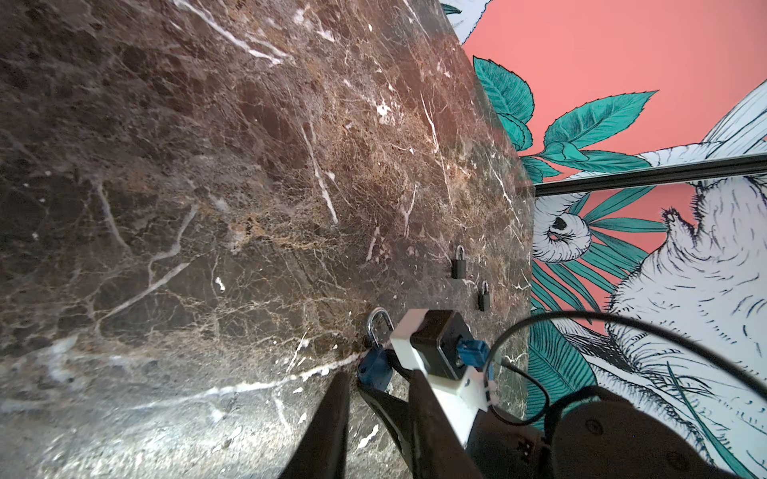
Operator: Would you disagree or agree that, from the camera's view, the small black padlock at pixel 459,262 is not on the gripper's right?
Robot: disagree
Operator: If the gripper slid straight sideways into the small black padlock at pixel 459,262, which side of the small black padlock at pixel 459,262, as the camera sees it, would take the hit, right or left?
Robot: left
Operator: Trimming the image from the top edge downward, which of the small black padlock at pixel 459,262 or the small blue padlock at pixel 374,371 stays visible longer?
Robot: the small blue padlock
